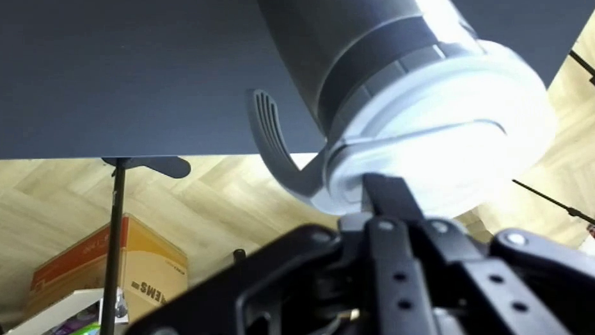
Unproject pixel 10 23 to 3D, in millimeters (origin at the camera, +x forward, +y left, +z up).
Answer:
(339, 207, 104)

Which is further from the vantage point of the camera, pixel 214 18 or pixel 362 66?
pixel 214 18

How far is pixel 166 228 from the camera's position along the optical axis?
1609 millimetres

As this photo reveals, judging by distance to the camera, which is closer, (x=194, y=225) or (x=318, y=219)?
(x=194, y=225)

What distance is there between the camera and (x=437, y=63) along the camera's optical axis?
0.463ft

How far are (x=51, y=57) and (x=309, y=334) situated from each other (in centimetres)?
33.6

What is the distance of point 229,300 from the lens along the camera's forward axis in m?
0.10

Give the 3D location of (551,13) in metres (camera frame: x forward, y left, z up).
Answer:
(0.444, -0.244, 0.147)

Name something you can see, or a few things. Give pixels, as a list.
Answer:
- grey curved handle [268,132]

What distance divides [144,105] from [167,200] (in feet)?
3.80

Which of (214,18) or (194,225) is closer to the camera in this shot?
(214,18)

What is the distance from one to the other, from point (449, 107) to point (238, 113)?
310 mm

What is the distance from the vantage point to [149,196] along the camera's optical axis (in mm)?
1494

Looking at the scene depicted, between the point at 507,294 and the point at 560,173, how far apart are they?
2.12 meters

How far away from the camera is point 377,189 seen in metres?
0.16

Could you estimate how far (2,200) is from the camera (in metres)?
1.38

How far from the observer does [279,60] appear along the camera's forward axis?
0.41m

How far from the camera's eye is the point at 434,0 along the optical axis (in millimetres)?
184
